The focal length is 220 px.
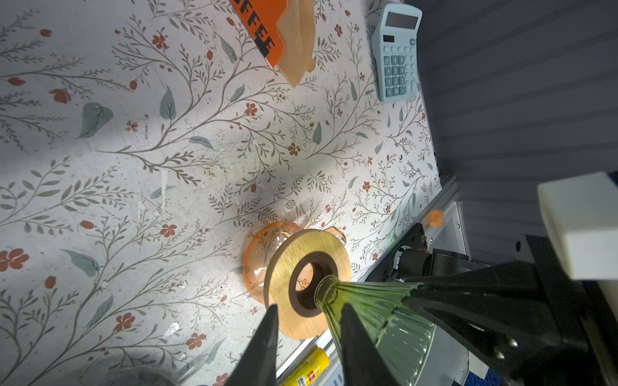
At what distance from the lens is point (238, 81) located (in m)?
0.27

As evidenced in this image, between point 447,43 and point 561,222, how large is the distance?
563 mm

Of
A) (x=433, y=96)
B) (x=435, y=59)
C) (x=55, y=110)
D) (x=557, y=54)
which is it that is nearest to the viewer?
(x=55, y=110)

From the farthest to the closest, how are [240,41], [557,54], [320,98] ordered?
[557,54] → [320,98] → [240,41]

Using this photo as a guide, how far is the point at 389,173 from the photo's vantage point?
0.44 m

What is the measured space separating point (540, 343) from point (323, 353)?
0.28 metres

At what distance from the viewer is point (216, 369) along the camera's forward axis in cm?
26.1

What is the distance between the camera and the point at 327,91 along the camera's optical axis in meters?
0.35

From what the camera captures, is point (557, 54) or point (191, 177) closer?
point (191, 177)

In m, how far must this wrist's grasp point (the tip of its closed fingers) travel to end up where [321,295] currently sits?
0.12

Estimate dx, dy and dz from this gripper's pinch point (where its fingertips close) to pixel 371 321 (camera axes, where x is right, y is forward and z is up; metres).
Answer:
(0.041, 0.043, -0.026)

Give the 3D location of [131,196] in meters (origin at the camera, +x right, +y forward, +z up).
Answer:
(-0.174, 0.212, -0.003)

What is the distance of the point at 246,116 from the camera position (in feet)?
0.90

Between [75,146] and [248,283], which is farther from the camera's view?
[248,283]

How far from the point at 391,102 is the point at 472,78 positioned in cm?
21.4

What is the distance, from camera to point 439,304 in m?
0.15

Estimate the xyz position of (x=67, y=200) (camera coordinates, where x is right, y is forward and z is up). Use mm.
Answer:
(-210, 188, -6)

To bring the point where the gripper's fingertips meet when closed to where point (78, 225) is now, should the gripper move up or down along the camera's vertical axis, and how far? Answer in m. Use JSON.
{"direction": "up", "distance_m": 0.024}

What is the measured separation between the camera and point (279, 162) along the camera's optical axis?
0.992 ft

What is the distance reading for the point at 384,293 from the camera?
149mm

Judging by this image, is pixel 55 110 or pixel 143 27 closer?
pixel 55 110

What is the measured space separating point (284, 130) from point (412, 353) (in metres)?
0.27

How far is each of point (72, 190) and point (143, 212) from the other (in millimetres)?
54

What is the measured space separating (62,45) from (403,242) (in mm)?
539

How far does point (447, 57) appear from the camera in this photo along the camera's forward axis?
0.50 m

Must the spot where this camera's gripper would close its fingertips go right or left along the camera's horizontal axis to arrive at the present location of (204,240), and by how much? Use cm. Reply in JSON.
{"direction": "left", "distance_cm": 12.0}

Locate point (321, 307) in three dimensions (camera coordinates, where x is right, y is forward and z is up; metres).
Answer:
(0.011, 0.199, -0.099)
